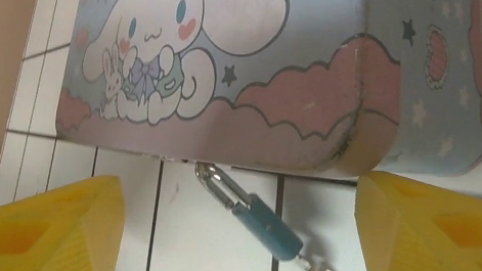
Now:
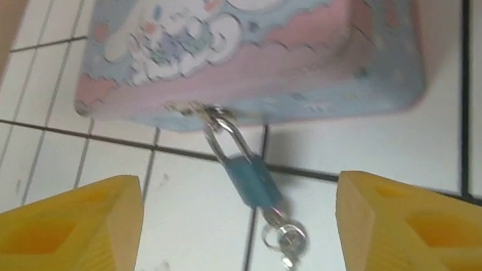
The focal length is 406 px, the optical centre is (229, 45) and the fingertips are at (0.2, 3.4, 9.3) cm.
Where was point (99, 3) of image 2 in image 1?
[83, 2]
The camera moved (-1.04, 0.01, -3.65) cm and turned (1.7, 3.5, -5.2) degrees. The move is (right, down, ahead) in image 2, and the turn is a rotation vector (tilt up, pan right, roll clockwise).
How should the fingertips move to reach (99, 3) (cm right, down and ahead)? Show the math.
Same point in image 1: (83, 2)
Lens distortion: small
Corrected for the turn = (83, 2) rotated by (-1.7, -3.5, 5.2) degrees = (59, -1)
Disparity in x = 59 − 99 = -40 px
Pixels from centre = 59 − 229 = -170 px
Depth = (focal length × move right − pixels from centre × move ahead) / disparity = (406 × (-1.04) − (-170) × (-3.65)) / (-40) = (-422.24 − 620.5) / (-40) = -1042.74 / (-40) = 26.1 cm
Right of the camera = (x − centre x) × depth / focal length = (99 − 229) × 26.1 / 406 = -8.4 cm
Down from the camera = (y − centre y) × depth / focal length = (3 − 45) × 26.1 / 406 = -2.7 cm
Offset = (right, down, depth) − fingertips = (-8.4, -2.7, 26.1) − (0.2, 3.4, 9.3) = (-8.6, -6.1, 16.8) cm
Would the fingertips close on that exact spot? no
